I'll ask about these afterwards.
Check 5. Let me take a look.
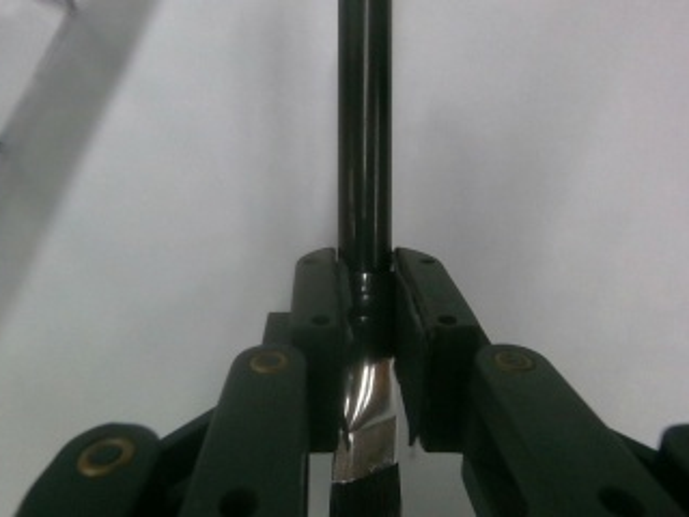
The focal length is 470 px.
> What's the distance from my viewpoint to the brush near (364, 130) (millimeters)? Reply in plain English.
The picture puts the brush near (364, 130) at a depth of 85 mm.
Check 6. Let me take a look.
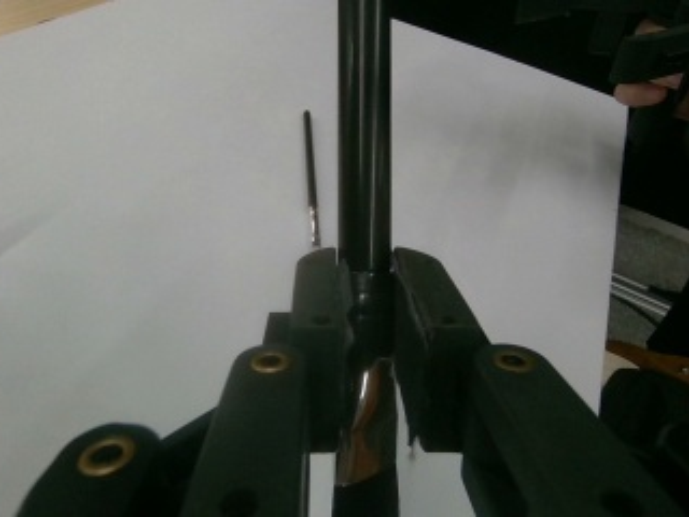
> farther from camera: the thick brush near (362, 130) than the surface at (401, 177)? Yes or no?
No
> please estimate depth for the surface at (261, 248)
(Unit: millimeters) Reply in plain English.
From the lens, the surface at (261, 248) is about 269 mm away.
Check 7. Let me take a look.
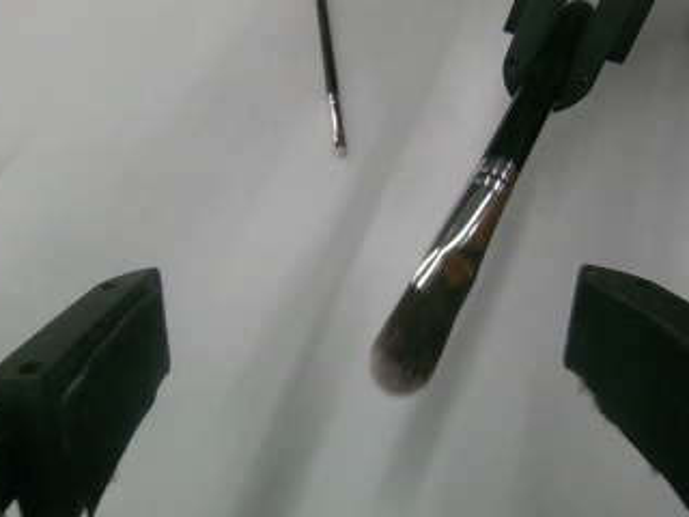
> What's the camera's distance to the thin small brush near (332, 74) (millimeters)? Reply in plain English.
The distance between the lens and the thin small brush near (332, 74) is 240 mm.
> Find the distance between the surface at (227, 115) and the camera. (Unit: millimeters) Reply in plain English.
The surface at (227, 115) has a depth from the camera of 228 mm.
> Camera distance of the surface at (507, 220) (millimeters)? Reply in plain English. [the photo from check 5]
The depth of the surface at (507, 220) is 137 mm.
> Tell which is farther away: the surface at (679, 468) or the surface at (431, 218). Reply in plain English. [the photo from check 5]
Between the surface at (679, 468) and the surface at (431, 218), the one lying at greater depth is the surface at (431, 218).
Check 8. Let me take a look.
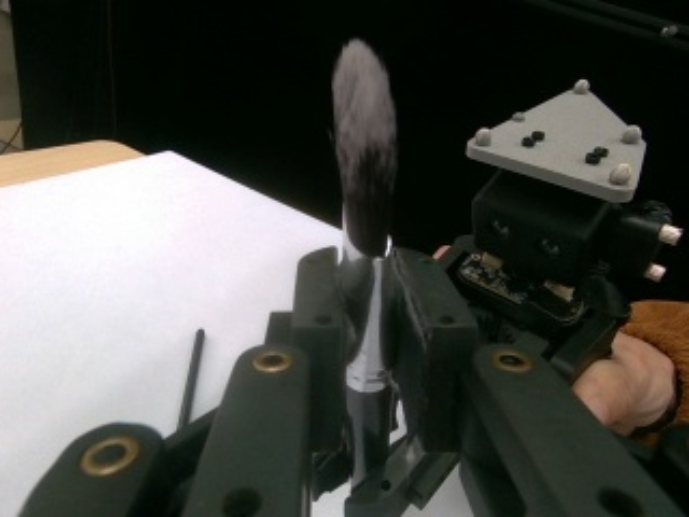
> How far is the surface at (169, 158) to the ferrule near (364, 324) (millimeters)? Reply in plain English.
The surface at (169, 158) and the ferrule near (364, 324) are 549 mm apart.
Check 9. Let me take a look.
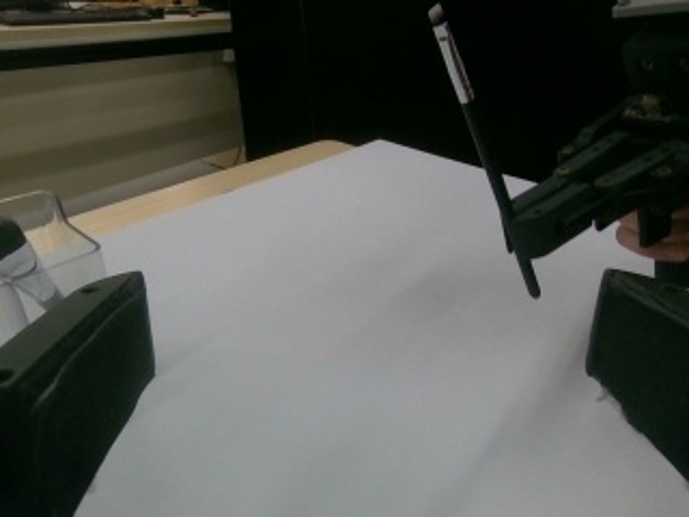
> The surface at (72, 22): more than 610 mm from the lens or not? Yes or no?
Yes
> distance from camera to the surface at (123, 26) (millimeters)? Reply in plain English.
Along the camera's viewing axis, the surface at (123, 26) is 1312 mm out.
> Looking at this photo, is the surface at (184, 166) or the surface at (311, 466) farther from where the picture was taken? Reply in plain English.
Ranking the surface at (184, 166) and the surface at (311, 466) by depth, the farther comes out as the surface at (184, 166).
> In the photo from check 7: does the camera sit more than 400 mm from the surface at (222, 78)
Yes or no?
No
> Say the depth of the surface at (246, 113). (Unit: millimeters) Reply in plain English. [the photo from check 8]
The depth of the surface at (246, 113) is 1123 mm.
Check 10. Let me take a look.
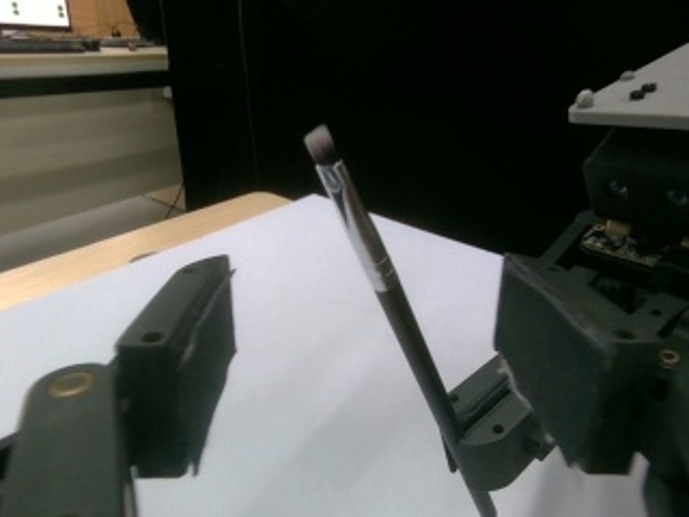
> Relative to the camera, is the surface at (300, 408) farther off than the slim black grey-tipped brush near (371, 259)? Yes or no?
Yes
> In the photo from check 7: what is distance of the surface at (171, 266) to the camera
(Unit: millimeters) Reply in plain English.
In camera coordinates, the surface at (171, 266) has a depth of 190 mm.
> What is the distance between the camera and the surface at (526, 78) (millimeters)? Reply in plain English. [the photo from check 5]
Measured from the camera, the surface at (526, 78) is 140 mm away.
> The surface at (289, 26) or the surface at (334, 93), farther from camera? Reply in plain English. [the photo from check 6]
Between the surface at (289, 26) and the surface at (334, 93), the object deeper in the scene is the surface at (289, 26).
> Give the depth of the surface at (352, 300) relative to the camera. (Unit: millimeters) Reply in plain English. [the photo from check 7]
The depth of the surface at (352, 300) is 189 mm.
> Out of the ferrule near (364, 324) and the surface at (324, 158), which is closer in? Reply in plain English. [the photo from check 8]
Between the ferrule near (364, 324) and the surface at (324, 158), the one that comes first in depth is the ferrule near (364, 324).
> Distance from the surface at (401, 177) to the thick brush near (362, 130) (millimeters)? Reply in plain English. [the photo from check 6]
The estimated distance from the surface at (401, 177) to the thick brush near (362, 130) is 264 mm.
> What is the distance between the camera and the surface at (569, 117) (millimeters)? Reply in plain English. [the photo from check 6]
The depth of the surface at (569, 117) is 462 mm.
